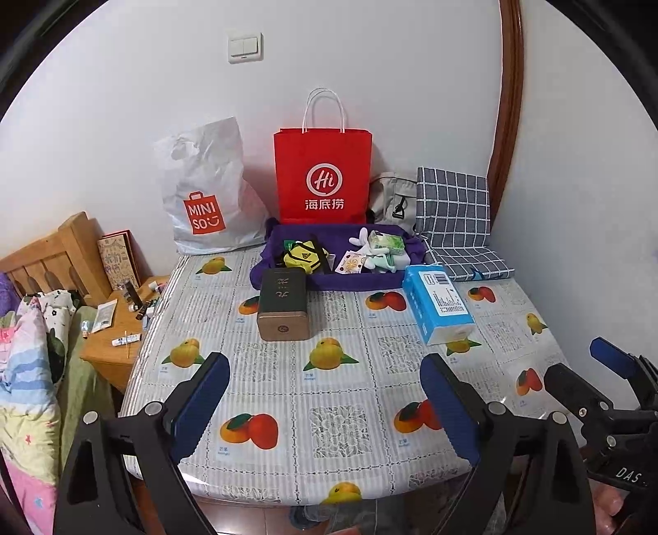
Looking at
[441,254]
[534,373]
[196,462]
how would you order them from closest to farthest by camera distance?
[196,462] < [534,373] < [441,254]

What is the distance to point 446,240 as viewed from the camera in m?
0.619

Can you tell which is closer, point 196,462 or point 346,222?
point 196,462

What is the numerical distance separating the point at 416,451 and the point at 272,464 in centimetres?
19.3

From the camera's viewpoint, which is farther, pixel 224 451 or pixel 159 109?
pixel 159 109

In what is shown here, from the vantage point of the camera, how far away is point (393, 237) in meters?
0.552

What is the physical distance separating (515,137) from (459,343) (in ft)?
2.342

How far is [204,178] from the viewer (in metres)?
0.439

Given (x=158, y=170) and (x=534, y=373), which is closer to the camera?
(x=534, y=373)

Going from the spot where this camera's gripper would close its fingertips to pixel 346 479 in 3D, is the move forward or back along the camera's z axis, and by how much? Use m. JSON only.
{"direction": "forward", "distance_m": 0.120}

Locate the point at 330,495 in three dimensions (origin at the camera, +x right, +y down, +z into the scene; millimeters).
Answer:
(8, 261, 235)

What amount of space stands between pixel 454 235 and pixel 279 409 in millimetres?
599

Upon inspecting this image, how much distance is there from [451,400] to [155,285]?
0.902 m

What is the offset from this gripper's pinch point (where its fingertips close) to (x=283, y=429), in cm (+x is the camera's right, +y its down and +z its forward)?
(-5.5, 16.0, 17.2)

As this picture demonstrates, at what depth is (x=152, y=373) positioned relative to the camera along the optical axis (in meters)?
0.341

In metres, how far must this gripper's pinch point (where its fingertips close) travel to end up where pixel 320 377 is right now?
0.255

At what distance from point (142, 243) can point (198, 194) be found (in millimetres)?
455

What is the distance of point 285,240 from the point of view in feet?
2.006

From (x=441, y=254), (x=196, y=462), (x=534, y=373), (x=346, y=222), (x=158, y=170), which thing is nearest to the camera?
(x=196, y=462)

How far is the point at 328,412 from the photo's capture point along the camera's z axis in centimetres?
32.4

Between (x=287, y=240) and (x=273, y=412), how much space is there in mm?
410

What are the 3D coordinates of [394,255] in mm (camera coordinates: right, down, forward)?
(154, -67, 542)

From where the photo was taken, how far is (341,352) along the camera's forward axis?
15.82 inches

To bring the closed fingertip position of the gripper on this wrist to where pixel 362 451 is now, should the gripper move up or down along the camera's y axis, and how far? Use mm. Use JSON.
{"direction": "down", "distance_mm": 184}

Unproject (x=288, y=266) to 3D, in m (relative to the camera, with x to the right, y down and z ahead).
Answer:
(-0.074, -0.040, 0.507)

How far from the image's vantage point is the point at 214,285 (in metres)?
0.510

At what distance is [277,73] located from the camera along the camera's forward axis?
1.511 feet
